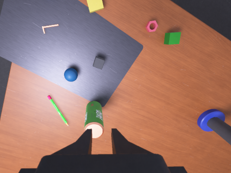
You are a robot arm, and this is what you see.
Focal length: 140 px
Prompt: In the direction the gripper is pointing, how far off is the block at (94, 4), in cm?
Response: Still 29.8 cm.

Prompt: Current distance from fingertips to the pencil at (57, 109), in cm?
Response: Looks like 36.6 cm.

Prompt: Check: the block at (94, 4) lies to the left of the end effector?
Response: yes

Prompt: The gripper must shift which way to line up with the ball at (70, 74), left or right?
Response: Going by the photo, left.

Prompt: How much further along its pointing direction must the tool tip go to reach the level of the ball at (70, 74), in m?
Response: The ball at (70, 74) is 0.274 m ahead.

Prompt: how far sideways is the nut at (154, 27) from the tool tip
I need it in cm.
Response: Something like 14.5 cm to the right.

